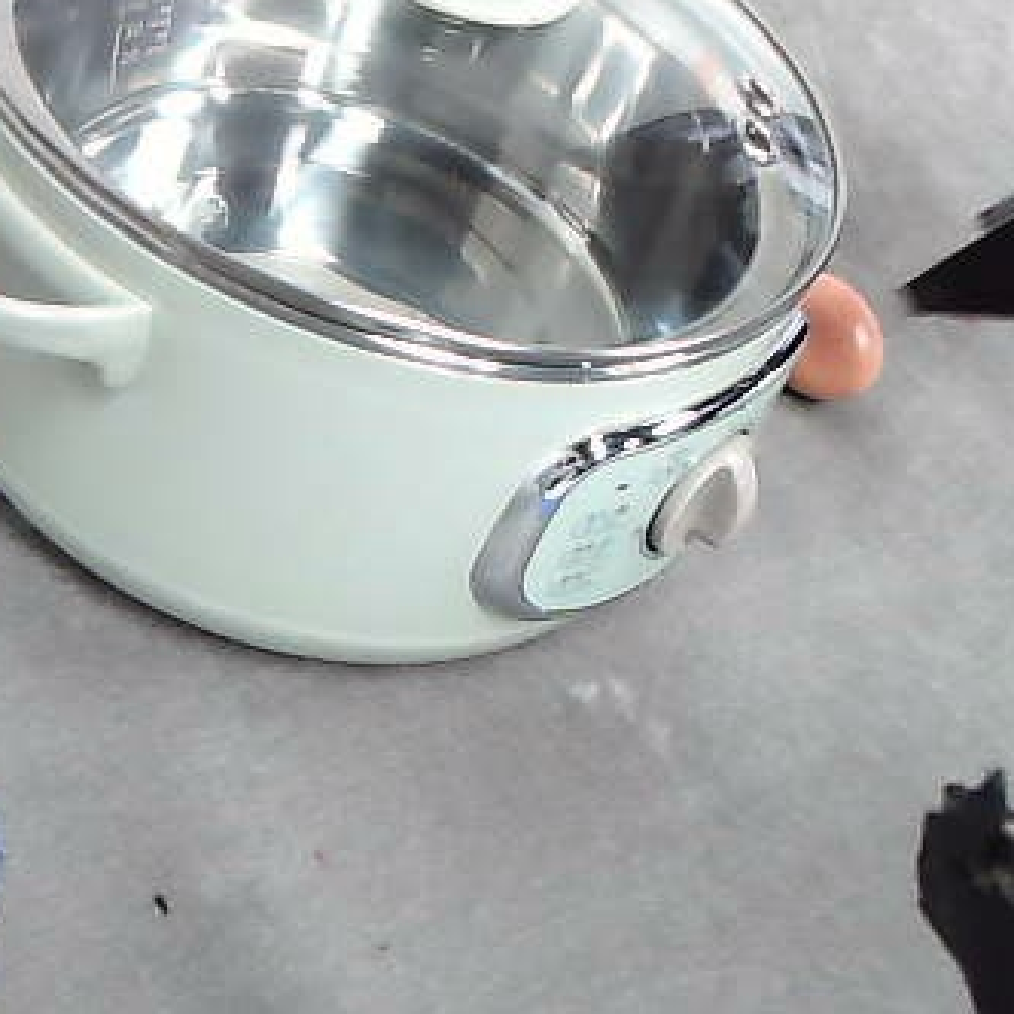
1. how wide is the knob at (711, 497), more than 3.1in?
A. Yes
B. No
B.
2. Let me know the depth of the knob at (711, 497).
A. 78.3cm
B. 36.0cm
B.
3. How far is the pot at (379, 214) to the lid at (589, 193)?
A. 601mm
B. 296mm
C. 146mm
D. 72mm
D.
